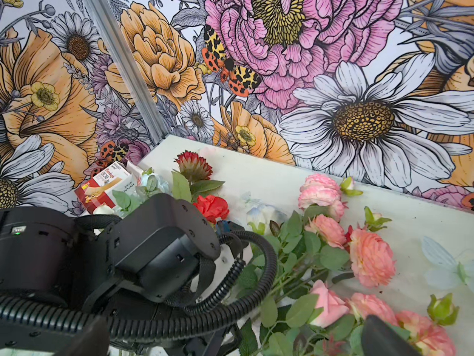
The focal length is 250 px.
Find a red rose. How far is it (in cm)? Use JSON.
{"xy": [213, 206], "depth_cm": 51.1}
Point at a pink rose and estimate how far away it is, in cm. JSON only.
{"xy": [372, 263], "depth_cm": 34.7}
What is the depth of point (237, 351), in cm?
38.0
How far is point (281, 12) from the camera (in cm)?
41.4
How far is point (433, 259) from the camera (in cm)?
39.7
